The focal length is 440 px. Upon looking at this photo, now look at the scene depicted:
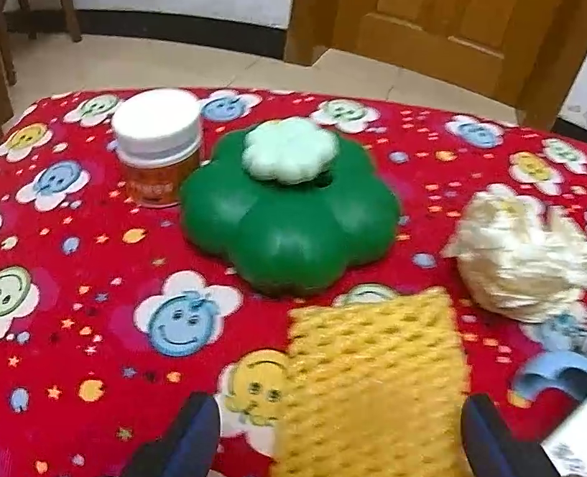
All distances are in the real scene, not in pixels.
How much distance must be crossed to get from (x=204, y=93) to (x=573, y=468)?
27.9cm

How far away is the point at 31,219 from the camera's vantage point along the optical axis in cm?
19.2

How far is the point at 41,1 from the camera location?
158.0cm

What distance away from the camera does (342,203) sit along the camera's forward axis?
179mm

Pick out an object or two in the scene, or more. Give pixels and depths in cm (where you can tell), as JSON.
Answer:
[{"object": "green flower-shaped container", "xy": [286, 211], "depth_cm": 17.2}, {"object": "white-lidded jar", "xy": [156, 146], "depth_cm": 18.0}, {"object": "yellow foam net", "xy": [371, 413]}, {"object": "red smiley tablecloth", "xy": [77, 312], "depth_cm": 16.0}]

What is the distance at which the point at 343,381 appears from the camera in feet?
0.424

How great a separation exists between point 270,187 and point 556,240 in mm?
117

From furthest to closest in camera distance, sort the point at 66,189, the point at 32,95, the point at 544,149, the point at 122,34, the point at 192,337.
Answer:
1. the point at 122,34
2. the point at 32,95
3. the point at 544,149
4. the point at 66,189
5. the point at 192,337

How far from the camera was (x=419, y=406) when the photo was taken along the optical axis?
4.64 inches

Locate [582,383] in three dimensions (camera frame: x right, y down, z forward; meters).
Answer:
(0.114, 0.056, 0.141)

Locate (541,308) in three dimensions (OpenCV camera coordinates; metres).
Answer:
(0.104, 0.028, 0.164)

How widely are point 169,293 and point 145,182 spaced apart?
55 mm

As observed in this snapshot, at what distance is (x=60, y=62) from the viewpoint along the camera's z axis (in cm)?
152.5

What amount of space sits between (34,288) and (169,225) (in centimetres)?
6.8

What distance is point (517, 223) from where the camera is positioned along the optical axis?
159 millimetres

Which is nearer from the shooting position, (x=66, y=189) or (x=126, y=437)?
(x=126, y=437)

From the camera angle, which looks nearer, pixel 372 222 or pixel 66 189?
pixel 372 222

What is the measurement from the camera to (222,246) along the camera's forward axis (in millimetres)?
175
